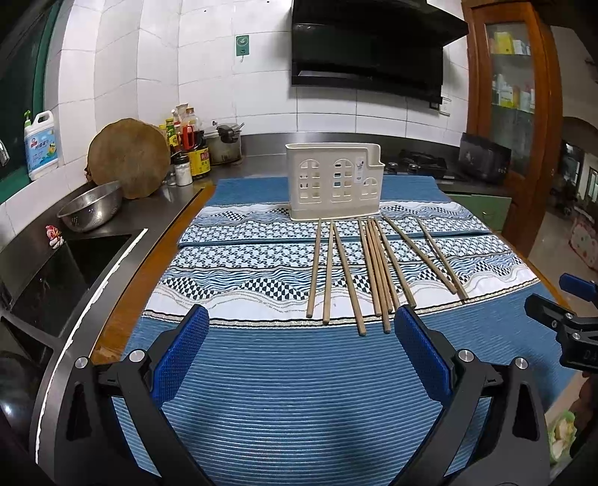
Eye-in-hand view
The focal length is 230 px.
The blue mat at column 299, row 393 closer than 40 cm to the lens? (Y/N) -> Y
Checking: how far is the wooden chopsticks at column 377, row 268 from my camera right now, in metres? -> 0.316 m
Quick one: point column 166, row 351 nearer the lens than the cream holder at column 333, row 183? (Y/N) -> Y
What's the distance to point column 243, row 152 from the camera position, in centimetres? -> 115.9 cm
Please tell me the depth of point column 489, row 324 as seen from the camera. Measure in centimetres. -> 21.4 cm
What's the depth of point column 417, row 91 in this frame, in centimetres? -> 99.3 cm
